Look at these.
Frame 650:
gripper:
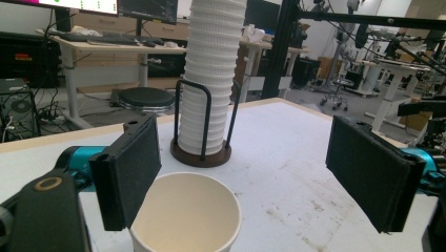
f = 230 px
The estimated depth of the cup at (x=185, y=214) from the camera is 0.20 metres.
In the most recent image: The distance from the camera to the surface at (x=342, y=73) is 4.84 metres.
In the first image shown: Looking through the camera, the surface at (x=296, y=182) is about 0.37 metres away.
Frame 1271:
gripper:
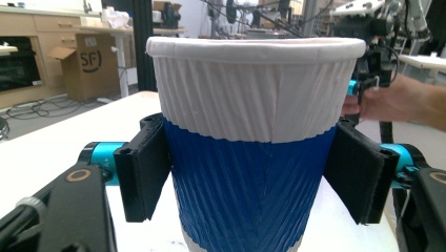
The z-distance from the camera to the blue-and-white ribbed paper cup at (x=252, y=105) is 0.06 metres.
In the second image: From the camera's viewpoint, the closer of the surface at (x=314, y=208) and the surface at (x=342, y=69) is the surface at (x=342, y=69).
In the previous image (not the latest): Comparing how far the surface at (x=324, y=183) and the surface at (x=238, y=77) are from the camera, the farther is the surface at (x=238, y=77).
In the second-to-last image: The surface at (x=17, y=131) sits 1.27 metres from the camera.
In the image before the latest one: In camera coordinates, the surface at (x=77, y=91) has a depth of 2.26 metres.
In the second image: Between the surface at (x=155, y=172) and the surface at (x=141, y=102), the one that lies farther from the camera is the surface at (x=141, y=102).
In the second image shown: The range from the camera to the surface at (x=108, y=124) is 0.43 metres.
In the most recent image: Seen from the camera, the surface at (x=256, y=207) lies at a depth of 0.07 metres.
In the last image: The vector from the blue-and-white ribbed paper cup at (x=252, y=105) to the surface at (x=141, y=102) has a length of 0.54 metres.
